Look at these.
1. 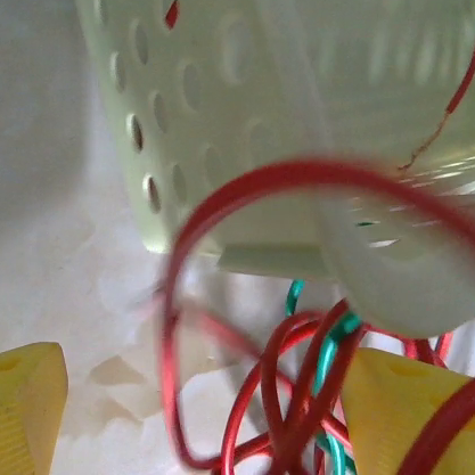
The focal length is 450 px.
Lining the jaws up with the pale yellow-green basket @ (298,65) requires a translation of 0.01 m to the right and 0.06 m up.
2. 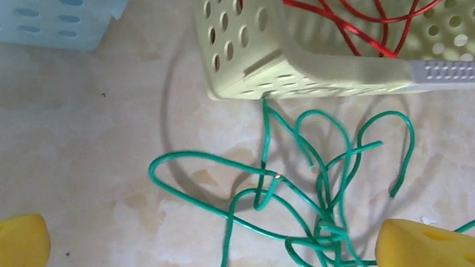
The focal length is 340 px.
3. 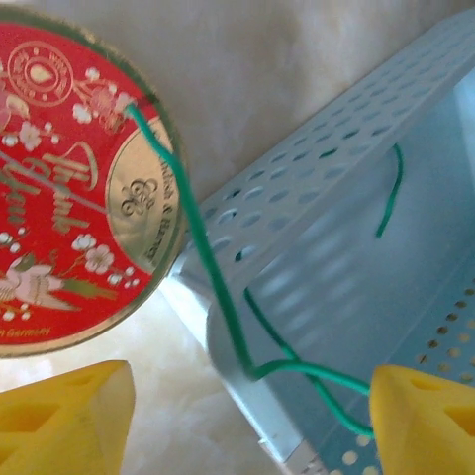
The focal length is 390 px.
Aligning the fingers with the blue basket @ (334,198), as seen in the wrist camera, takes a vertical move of 0.03 m up.
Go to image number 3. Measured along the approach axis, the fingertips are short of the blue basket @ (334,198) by 0.05 m.
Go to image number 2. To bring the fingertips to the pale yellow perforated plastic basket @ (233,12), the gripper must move 0.01 m to the right, 0.04 m up and 0.09 m forward.
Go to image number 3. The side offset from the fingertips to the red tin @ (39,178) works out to 0.06 m to the left.
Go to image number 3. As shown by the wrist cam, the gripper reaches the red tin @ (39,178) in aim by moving up.
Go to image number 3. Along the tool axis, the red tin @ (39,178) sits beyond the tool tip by 0.04 m.
